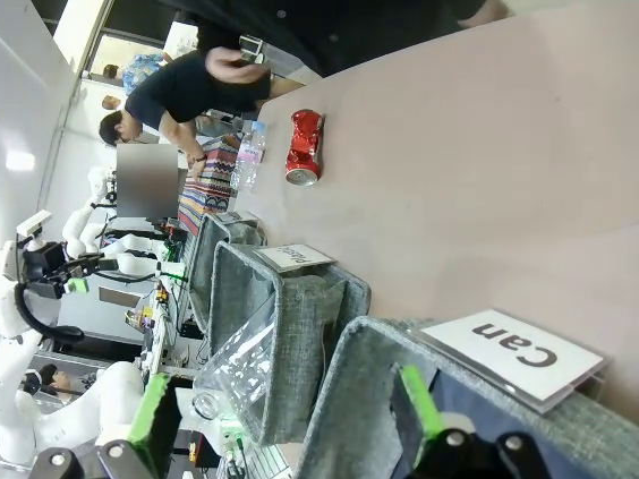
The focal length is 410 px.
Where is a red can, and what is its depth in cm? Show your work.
Pixel: (305, 148)
Opposite edges: (302, 185), (306, 110)
Size in pixels = sqrt((306 - 302)^2 + (185 - 110)^2) = 75 px
True size: about 12.5 cm
Distance = focal length * true size / size in pixels = 410 * 12.5 / 75 = 68.3 cm
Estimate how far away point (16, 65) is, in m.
2.889
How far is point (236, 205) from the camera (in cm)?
108.0
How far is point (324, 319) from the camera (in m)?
0.440
